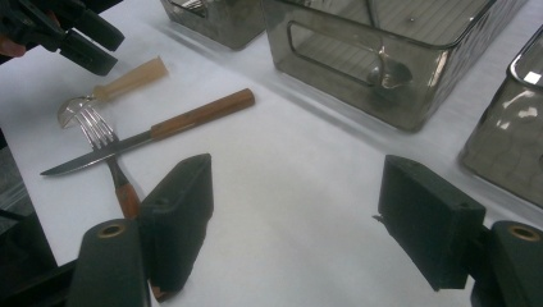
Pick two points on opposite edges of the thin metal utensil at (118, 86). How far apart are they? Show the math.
Actual size ≈ 12.6 cm
Opposite edges: (58, 117), (163, 63)
Apparent size = √((163 − 58)² + (117 − 63)²) = 118 px
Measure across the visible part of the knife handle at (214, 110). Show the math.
Actual size ≈ 9.8 cm
Opposite edges: (151, 136), (253, 95)
Apparent size = √((253 − 151)² + (136 − 95)²) = 110 px
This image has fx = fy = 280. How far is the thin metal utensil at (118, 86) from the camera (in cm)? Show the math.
Depth = focal length × actual size ÷ apparent size = 280 × 12.6 ÷ 118 = 29.9 cm
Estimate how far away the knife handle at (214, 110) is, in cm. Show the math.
Depth = focal length × actual size ÷ apparent size = 280 × 9.8 ÷ 110 = 24.9 cm
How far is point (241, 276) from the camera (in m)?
0.17
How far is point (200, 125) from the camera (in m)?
0.26
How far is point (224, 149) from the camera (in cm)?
23.4
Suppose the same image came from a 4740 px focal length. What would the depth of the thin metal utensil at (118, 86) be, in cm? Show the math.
Depth = focal length × actual size ÷ apparent size = 4740 × 12.6 ÷ 118 = 506.1 cm
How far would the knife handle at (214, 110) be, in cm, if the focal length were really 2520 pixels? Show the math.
Depth = focal length × actual size ÷ apparent size = 2520 × 9.8 ÷ 110 = 224.5 cm
